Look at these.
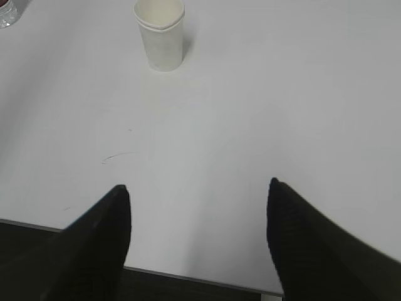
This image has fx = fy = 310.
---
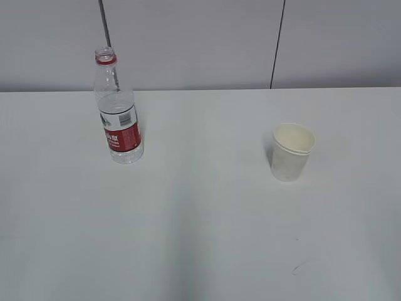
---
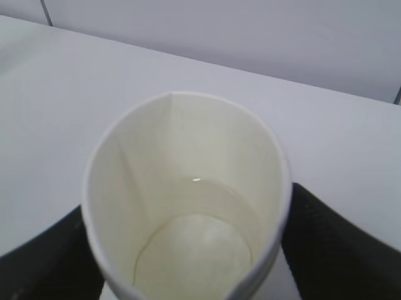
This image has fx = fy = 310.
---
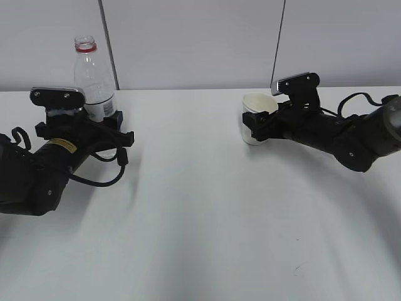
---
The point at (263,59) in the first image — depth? ~19.1 inches
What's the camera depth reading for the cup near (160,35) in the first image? ~16.2 inches
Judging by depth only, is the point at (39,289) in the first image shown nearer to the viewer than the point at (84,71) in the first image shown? yes
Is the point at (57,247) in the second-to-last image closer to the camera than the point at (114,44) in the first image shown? yes
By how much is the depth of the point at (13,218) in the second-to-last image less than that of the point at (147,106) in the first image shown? 9.2 inches
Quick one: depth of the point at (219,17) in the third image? ~11.6 inches
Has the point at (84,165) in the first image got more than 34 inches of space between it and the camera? no
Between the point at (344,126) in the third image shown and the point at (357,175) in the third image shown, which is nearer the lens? the point at (357,175) in the third image shown
